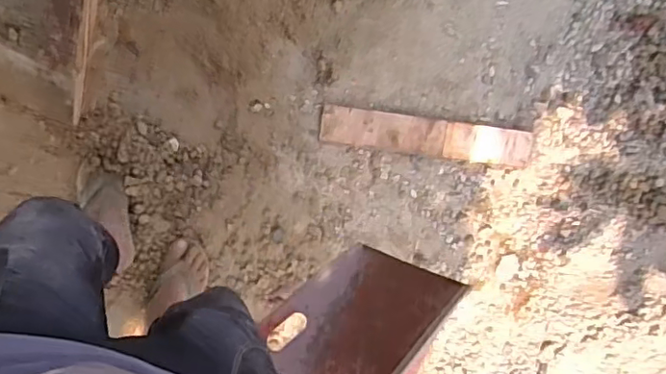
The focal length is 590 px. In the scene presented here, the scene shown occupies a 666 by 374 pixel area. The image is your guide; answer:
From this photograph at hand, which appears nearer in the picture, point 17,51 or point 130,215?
point 17,51

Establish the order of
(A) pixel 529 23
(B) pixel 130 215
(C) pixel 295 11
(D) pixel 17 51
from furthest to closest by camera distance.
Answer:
(A) pixel 529 23 → (C) pixel 295 11 → (B) pixel 130 215 → (D) pixel 17 51

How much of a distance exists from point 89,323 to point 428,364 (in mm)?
1005

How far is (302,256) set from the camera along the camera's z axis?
1.387 m

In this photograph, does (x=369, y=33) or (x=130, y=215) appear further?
(x=369, y=33)

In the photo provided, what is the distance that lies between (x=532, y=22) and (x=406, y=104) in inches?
15.26

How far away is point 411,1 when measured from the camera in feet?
4.785

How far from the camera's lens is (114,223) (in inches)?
47.95

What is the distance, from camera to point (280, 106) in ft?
4.485

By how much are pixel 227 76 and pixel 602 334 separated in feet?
3.515

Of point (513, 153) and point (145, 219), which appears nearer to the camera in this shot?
point (145, 219)

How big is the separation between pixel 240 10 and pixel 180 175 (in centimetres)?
38.7

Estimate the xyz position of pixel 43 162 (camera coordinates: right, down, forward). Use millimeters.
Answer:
(-614, -51, 1237)

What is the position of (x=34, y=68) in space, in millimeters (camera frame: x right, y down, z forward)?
(-547, -217, 1067)

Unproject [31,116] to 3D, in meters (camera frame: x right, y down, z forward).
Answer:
(-0.628, -0.146, 1.213)

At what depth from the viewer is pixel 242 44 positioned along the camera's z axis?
4.357 ft

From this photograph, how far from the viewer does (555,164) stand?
4.876ft

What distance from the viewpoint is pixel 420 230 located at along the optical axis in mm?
1443

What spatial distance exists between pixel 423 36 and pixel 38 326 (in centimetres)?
116.4

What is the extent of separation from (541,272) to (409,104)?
52.4 centimetres

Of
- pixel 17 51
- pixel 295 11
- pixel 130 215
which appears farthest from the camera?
pixel 295 11

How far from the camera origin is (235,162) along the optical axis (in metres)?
1.353

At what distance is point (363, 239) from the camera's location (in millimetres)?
1419
